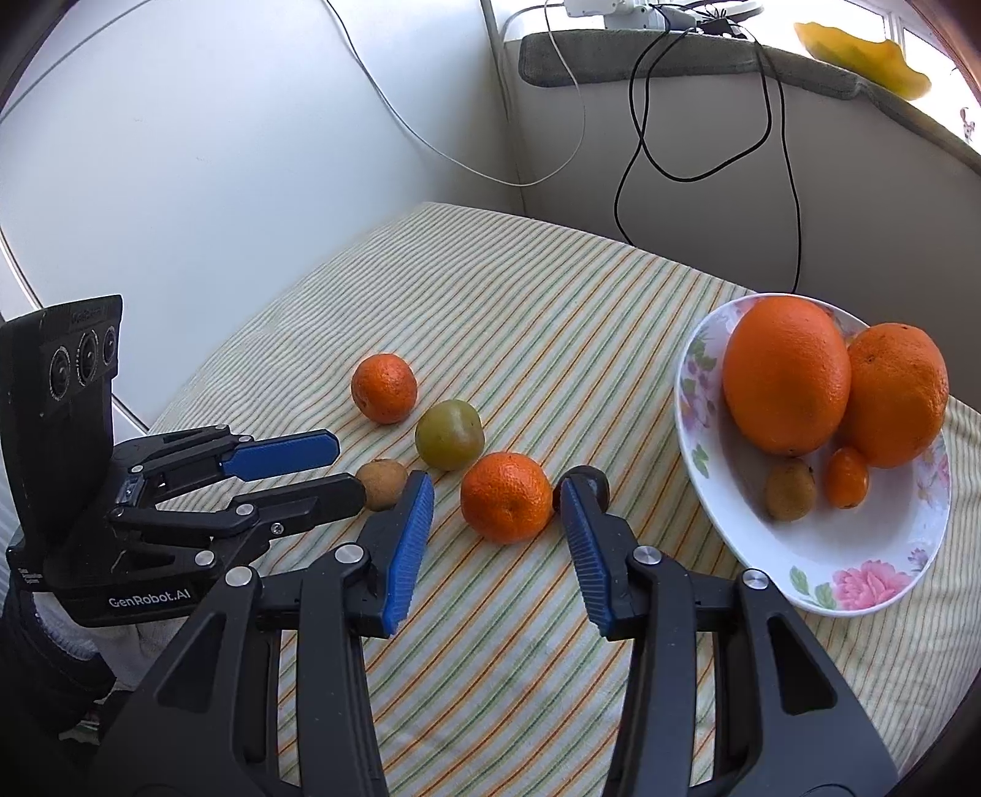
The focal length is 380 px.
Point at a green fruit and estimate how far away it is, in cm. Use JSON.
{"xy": [447, 433], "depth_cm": 17.0}
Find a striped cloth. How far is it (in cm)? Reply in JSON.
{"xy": [560, 330], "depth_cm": 23.0}
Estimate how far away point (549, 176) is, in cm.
49.2
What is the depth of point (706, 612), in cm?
6.2
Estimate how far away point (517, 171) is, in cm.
52.7
